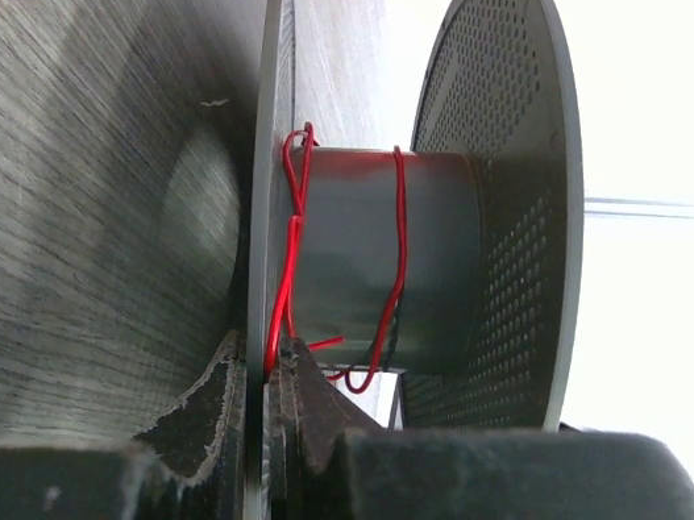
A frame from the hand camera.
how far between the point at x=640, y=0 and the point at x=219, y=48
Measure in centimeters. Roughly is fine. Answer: Roughly 55 cm.
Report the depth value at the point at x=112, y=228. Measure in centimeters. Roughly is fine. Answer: Roughly 15 cm.
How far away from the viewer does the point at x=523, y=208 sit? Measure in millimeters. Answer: Roughly 167 mm.
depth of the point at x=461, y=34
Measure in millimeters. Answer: Roughly 229 mm.
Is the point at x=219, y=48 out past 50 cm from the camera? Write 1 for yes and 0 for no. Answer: 0
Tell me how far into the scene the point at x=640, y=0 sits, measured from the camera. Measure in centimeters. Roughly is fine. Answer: Roughly 60 cm.
